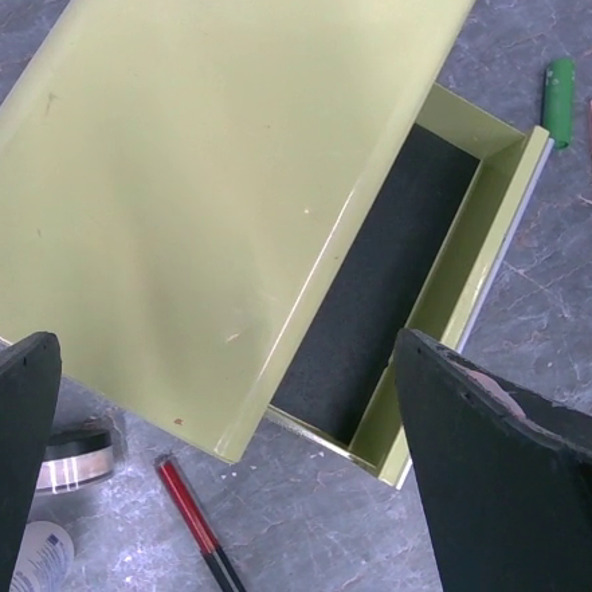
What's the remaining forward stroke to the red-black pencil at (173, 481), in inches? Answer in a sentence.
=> Along where the gripper points, the separation between its tips and the red-black pencil at (173, 481) is 2.1 in.
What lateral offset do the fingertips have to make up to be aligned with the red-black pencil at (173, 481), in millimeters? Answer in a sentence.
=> To line the gripper up with the red-black pencil at (173, 481), it needs to move 36 mm left.
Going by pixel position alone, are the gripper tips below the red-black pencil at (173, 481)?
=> No.
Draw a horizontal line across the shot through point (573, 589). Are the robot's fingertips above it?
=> Yes.
